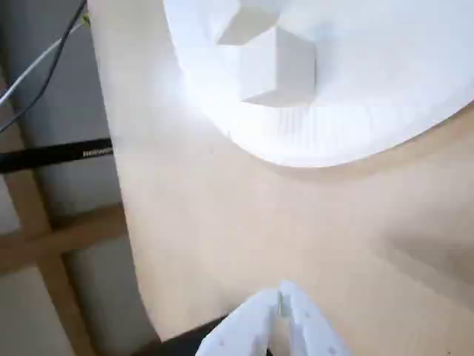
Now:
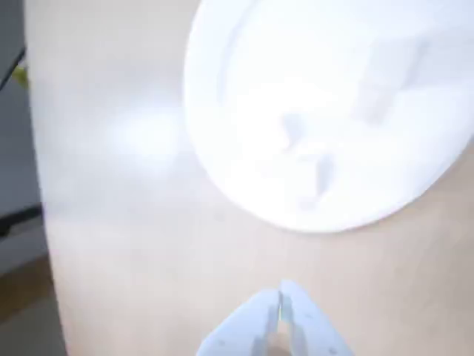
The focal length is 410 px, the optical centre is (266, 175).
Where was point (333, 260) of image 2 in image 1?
[328, 208]
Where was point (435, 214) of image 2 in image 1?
[460, 151]
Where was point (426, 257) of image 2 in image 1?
[447, 223]
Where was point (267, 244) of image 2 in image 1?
[262, 178]
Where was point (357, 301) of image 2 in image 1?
[356, 274]
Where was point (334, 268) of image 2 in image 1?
[329, 221]
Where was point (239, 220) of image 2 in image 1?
[236, 146]
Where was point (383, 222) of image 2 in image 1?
[387, 156]
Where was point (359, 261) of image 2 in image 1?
[358, 214]
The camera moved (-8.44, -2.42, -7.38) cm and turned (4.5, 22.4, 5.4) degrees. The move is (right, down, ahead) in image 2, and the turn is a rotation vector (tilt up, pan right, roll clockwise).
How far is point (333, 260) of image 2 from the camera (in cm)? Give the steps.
In image 1: (328, 208)
Lens distortion: small
Without the rotation = (328, 208) rotated by (-4.5, -22.4, -5.4) degrees = (170, 243)
Disparity in x = 170 − 333 = -163 px
Pixels from centre = 170 − 266 = -96 px
Depth = (focal length × move right − pixels from centre × move ahead) / disparity = (410 × (-8.44) − (-96) × (-7.38)) / (-163) = (-3460.4 − 708.48) / (-163) = -4168.88 / (-163) = 25.6 cm
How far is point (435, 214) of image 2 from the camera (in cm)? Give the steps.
In image 1: (460, 151)
Lens distortion: too large to triangulate
Depth ≈ 21.8 cm
